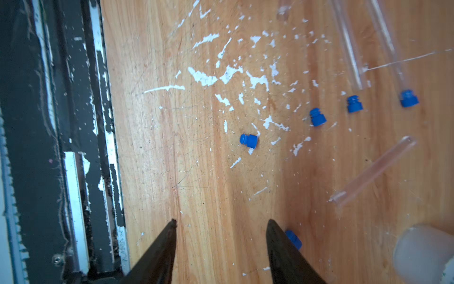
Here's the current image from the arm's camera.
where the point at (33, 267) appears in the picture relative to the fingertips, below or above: Below.
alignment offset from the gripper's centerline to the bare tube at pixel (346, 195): 18.2 centimetres to the right; 8.8 centimetres down.
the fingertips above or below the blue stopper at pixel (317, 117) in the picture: Below.
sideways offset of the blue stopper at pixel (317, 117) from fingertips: 12.6 centimetres to the right.
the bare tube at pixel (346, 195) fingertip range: 23.2 centimetres.
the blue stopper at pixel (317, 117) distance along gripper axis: 14.1 centimetres.
